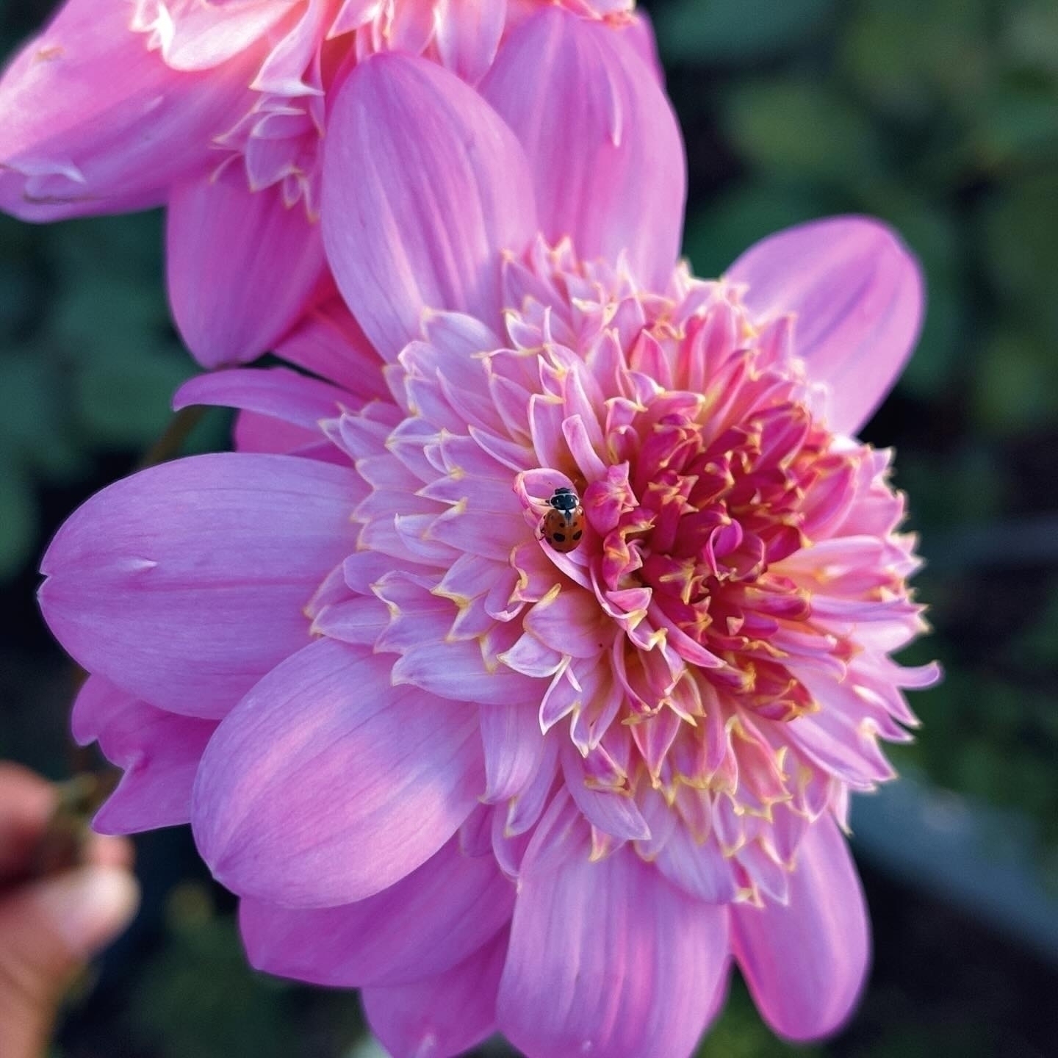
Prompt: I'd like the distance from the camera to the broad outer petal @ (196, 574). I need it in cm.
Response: The distance between the lens and the broad outer petal @ (196, 574) is 13.7 centimeters.

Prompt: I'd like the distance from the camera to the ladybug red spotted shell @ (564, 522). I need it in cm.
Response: The distance between the lens and the ladybug red spotted shell @ (564, 522) is 14.0 centimeters.

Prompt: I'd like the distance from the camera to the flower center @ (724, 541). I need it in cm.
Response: The distance between the lens and the flower center @ (724, 541) is 14.7 centimeters.

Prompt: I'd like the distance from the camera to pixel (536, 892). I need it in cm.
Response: The distance between the lens and pixel (536, 892) is 14.7 centimeters.

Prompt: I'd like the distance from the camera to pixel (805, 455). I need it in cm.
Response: The distance between the lens and pixel (805, 455) is 15.3 centimeters.

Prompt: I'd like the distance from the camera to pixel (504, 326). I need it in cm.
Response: The distance between the lens and pixel (504, 326) is 15.0 centimeters.

